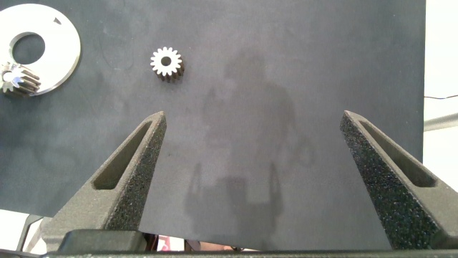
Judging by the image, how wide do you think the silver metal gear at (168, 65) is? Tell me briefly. That'd be about 3.9 cm.
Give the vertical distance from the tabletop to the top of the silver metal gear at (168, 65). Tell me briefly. Its top is 2.7 cm up.
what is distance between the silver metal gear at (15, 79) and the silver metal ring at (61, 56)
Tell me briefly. It's about 6.4 cm.
